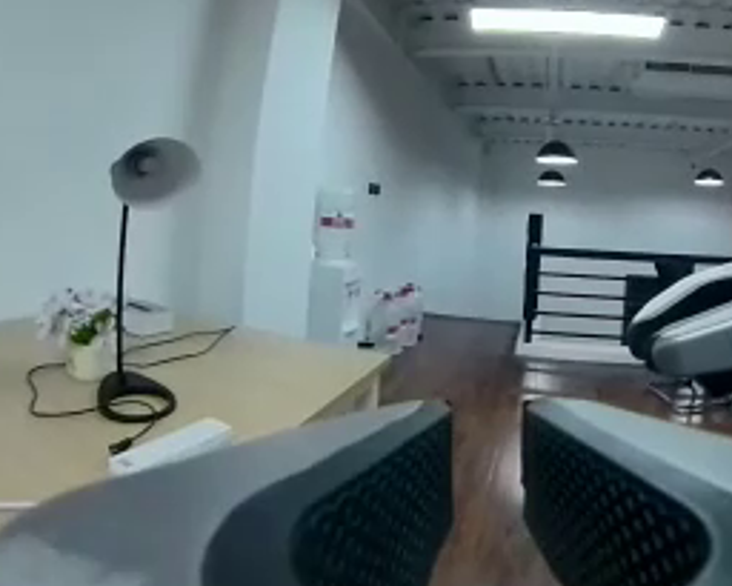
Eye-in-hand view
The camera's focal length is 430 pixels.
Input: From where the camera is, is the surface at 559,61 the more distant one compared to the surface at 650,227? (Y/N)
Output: N
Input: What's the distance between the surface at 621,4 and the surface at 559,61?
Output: 1.04m
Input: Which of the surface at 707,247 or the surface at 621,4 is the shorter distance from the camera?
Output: The surface at 621,4
